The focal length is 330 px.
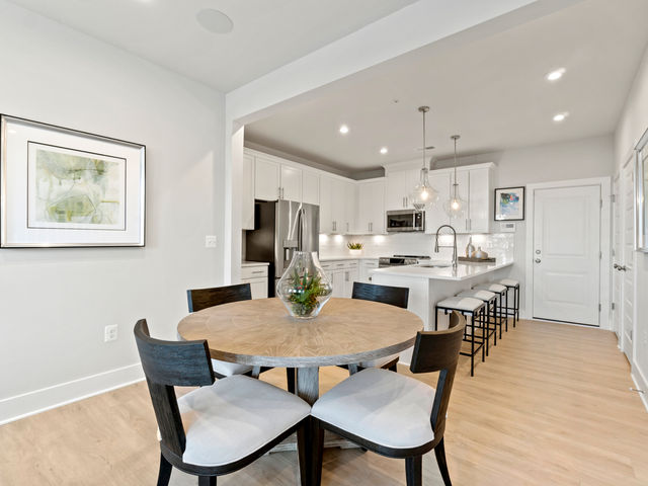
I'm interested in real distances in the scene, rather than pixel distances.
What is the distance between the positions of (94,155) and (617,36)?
3798 mm

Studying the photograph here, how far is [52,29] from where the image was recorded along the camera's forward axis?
2.28 m

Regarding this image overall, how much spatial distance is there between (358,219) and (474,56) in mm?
4047

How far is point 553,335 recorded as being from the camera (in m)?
3.87

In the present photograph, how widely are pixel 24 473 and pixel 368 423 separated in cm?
172

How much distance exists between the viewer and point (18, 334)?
2182 millimetres

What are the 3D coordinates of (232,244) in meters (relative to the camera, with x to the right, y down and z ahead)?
(-0.88, 0.02, 3.24)

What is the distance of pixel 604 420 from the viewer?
2.00 metres

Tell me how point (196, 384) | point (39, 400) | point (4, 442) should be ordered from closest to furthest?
point (196, 384) → point (4, 442) → point (39, 400)

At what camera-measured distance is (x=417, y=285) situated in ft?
9.80

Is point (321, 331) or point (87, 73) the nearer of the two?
point (321, 331)

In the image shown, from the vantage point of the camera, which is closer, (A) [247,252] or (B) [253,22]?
(B) [253,22]

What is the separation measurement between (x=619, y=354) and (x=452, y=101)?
10.1 ft

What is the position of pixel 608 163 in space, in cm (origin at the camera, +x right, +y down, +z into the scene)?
(377, -105, 417)

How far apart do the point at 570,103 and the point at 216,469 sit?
420cm

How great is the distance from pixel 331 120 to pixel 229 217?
171cm

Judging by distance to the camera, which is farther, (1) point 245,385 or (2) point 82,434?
(2) point 82,434

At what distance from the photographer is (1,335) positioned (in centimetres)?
212

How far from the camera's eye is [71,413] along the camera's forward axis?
221cm

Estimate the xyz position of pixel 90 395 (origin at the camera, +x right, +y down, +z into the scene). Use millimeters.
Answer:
(-1671, 1096, 2448)

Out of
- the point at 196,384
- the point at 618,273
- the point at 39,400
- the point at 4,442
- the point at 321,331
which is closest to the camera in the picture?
the point at 196,384

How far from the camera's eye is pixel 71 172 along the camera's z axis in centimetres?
236

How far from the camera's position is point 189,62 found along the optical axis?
273 cm
